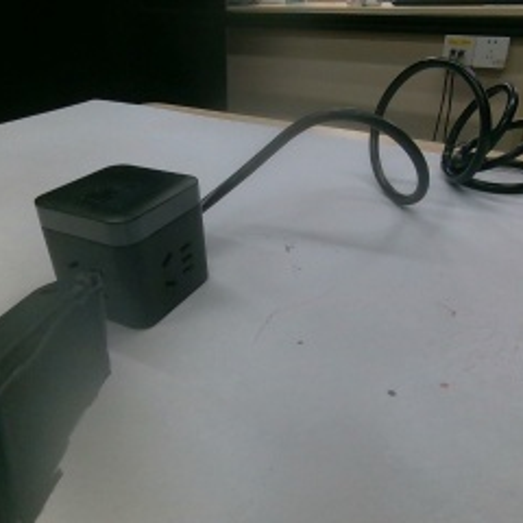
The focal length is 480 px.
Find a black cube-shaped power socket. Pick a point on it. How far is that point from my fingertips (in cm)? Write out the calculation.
Where the fingertips would meet: at (311, 288), depth ~ 11.2 cm
Black cube-shaped power socket: at (123, 223), depth ~ 19.5 cm
Forward = object depth - fingertip depth = 19.5 - 11.2 = 8.3 cm
Right of the fingertips ~ -7.1 cm
Down from the fingertips ~ -2.2 cm
Total distance = sqrt(forward**2 + right**2 + down**2) = sqrt(8.3**2 + (-7.1)**2 + (-2.2)**2) = 11.1 cm
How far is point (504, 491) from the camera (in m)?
0.147
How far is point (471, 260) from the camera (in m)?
0.270
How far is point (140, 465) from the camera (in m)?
0.160
